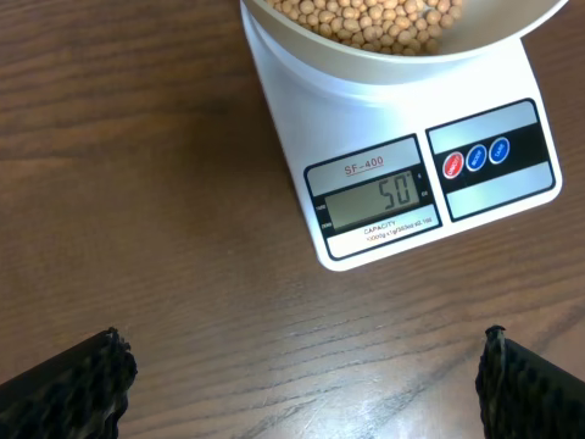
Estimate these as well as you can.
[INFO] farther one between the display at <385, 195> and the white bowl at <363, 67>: display
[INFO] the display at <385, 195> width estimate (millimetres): 20
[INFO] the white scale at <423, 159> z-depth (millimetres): 224
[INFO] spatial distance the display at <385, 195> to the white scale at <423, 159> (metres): 0.030
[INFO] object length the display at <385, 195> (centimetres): 5.1
